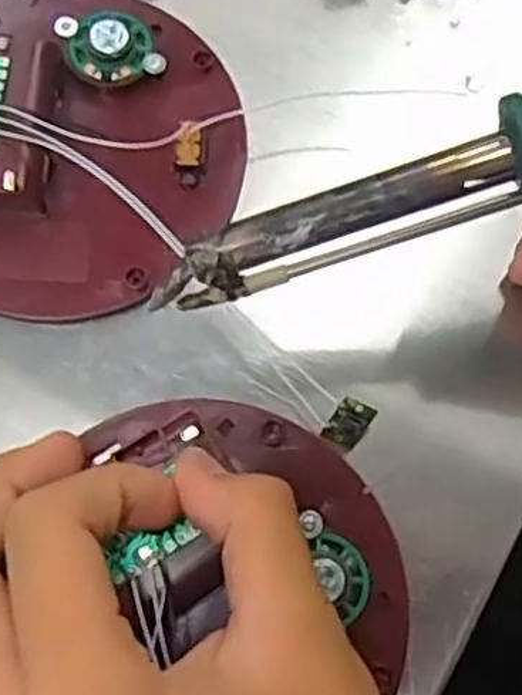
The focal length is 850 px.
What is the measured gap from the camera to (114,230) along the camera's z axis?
28.2cm

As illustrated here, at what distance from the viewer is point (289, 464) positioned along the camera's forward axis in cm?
26.4

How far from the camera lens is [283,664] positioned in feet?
0.642

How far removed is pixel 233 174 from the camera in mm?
294

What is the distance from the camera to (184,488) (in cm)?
22.6

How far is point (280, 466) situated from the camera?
0.863ft

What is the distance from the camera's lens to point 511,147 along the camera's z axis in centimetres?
20.1

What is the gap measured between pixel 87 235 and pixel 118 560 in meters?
0.109

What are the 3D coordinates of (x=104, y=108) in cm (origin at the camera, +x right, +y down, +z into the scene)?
(-5.5, -8.4, 30.0)

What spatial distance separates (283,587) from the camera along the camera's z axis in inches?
8.16

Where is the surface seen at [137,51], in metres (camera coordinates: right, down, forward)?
(-0.043, -0.102, 0.296)

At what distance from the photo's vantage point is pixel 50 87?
0.945 ft

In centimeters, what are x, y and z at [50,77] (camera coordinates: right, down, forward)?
(-7.0, -9.1, 28.7)

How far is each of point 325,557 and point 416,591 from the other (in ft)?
0.518
